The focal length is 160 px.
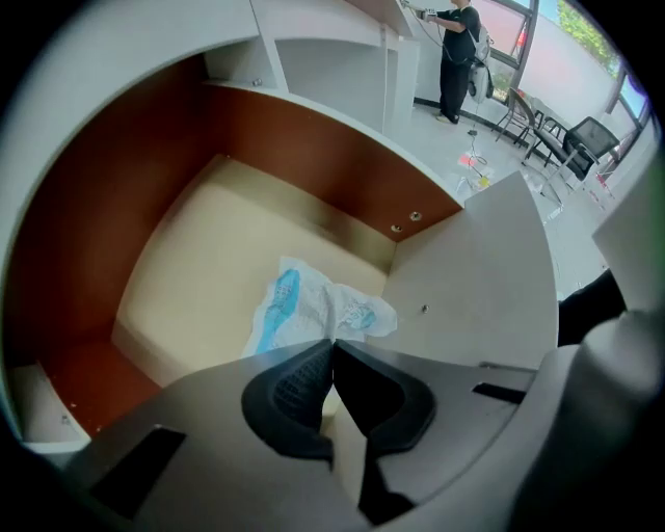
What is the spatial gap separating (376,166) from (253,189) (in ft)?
0.470

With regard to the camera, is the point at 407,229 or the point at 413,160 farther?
the point at 407,229

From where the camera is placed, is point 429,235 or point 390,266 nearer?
point 429,235

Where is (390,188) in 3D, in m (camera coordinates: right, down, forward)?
(0.056, -0.075, 0.140)

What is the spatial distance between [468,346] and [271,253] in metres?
0.191

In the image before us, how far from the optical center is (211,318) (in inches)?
5.25

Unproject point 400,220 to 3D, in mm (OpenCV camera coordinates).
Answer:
(79, -52, 172)

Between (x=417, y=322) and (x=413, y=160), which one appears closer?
(x=413, y=160)

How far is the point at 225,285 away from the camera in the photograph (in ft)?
0.475

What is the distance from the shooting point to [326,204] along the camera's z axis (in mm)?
191

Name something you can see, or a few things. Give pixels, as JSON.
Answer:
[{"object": "drawer", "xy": [178, 282]}]

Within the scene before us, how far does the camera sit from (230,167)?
6.41 inches

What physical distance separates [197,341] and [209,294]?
5.1cm

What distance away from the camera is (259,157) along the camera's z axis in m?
0.154

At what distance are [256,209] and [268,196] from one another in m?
0.022

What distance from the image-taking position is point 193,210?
0.480 feet

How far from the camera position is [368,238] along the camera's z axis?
200 mm

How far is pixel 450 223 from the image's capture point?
13.3 centimetres
